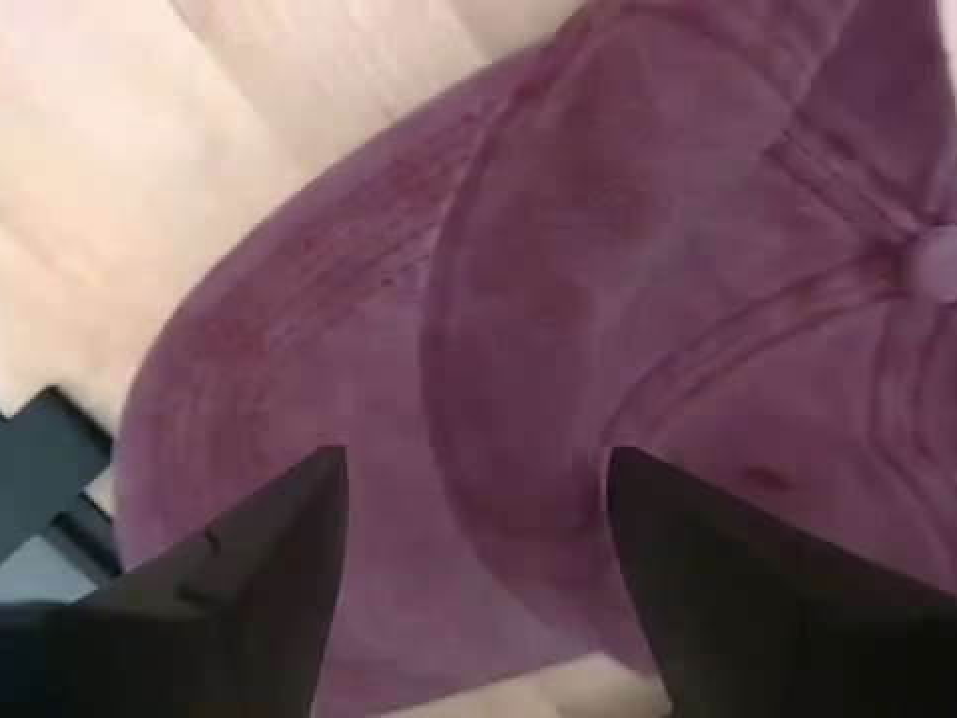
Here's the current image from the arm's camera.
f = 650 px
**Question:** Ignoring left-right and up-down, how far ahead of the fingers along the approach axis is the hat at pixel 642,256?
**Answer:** Approx. 4.8cm.

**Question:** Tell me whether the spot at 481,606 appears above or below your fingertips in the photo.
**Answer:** Below.

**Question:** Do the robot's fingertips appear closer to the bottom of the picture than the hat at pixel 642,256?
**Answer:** Yes.

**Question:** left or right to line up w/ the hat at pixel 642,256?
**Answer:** Right.

